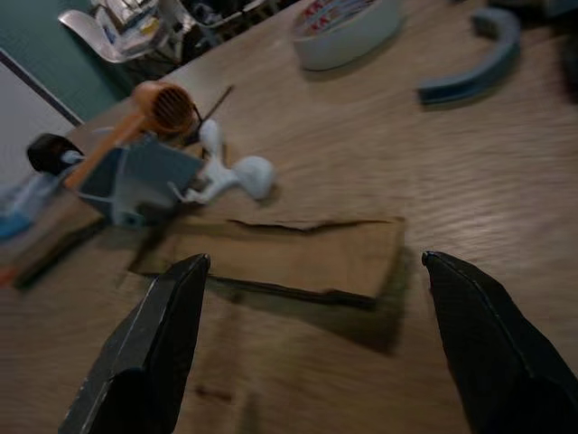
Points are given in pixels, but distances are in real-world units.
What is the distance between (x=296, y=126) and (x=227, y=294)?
0.139 metres

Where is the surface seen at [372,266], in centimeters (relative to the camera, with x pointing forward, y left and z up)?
(13.9, -3.1, -2.0)

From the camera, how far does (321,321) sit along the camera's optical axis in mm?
144

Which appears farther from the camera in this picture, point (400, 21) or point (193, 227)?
point (400, 21)

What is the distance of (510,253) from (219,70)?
418 mm

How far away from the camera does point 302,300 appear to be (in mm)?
156

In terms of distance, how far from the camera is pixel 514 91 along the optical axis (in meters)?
0.184

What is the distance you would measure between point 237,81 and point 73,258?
0.783ft

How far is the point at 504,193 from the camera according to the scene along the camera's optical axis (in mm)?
145

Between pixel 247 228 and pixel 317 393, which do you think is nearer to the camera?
pixel 317 393

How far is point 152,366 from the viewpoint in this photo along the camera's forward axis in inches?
2.57

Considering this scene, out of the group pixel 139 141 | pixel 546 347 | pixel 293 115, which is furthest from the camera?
pixel 293 115

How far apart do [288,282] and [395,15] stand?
242 mm

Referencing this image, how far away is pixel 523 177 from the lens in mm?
146

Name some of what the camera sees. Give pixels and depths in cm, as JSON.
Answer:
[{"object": "grey-blue box", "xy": [136, 181], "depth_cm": 23.0}]

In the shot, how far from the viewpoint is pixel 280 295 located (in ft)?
0.539

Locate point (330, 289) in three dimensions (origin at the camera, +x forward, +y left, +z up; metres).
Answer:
(0.142, -0.016, -0.030)

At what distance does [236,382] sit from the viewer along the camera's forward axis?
0.483 ft
